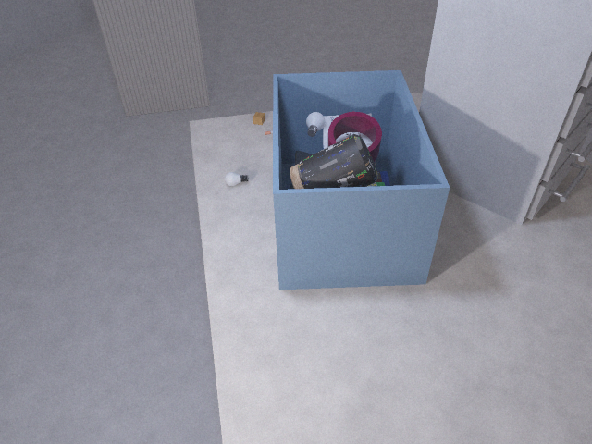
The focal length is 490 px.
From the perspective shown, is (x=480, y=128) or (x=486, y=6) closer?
(x=486, y=6)

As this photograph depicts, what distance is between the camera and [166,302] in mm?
1622

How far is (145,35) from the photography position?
2241mm

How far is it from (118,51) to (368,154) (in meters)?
1.868

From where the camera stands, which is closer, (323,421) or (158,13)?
(323,421)

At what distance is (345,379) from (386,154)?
0.570 metres

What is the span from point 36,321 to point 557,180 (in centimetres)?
152.4

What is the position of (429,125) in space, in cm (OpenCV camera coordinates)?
(27.2, -19.7, 100.7)

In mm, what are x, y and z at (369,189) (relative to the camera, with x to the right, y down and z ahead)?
(108, -48, 728)

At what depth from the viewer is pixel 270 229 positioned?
987mm

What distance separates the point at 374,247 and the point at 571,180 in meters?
0.565

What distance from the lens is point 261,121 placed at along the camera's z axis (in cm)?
126.5

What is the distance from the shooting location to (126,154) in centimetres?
224.0

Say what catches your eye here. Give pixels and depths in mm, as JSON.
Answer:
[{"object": "jar", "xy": [337, 166], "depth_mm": 757}, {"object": "bulb", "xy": [314, 123], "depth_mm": 956}]

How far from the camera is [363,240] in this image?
2.611ft

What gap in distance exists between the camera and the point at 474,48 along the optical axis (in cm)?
85.9

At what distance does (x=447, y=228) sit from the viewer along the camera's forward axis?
38.66 inches

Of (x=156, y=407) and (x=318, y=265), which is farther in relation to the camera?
(x=156, y=407)
